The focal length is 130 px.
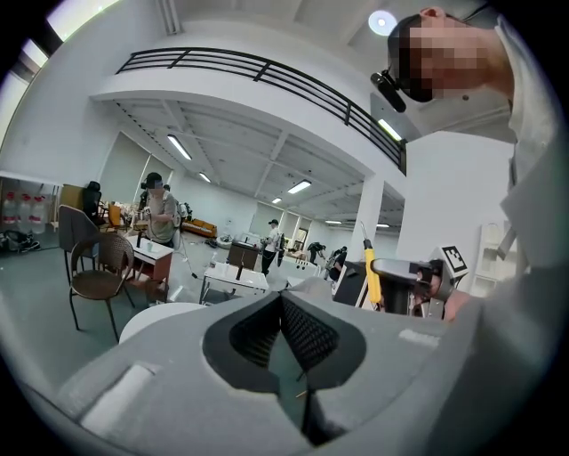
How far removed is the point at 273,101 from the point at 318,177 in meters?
2.158

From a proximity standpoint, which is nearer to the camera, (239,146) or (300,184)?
(239,146)

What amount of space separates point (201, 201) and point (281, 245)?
3968 mm

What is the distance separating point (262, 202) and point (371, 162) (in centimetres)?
432.9

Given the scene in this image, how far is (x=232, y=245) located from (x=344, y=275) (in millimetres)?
2994

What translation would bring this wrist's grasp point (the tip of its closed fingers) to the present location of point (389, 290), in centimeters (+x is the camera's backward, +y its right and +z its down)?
(-6.3, 17.3, 5.4)

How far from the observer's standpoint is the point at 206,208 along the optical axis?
5119 millimetres

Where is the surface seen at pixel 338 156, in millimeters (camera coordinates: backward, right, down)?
(-1712, 824, -1001)

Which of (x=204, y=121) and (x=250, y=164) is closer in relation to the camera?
(x=204, y=121)

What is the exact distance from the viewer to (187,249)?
3.624m

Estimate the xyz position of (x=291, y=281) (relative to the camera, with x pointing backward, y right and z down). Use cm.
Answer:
(-188.0, 15.1, 82.2)

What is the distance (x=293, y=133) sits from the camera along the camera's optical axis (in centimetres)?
153.3

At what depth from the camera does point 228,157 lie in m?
3.316

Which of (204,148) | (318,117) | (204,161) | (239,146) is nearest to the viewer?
(318,117)

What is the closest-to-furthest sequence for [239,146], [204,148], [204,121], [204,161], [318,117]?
[318,117] < [204,121] < [239,146] < [204,148] < [204,161]

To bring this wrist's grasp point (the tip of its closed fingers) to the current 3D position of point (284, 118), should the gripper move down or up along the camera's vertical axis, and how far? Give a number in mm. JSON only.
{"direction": "up", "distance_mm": 1318}

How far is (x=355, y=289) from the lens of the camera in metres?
1.099

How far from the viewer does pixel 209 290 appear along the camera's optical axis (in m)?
1.528

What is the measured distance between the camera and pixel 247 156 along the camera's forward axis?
307.7cm

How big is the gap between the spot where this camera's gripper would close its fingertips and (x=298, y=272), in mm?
4467

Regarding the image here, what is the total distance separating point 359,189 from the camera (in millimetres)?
2785

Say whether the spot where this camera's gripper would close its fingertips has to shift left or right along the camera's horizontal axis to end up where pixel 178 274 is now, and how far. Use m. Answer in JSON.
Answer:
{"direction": "left", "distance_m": 2.041}

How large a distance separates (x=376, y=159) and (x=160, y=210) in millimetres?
3303

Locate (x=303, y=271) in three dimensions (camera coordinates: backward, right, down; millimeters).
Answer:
(-4334, 763, 1519)

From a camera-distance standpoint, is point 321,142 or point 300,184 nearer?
point 321,142

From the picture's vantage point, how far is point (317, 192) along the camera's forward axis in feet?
13.781

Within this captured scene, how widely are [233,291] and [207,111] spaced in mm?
2785
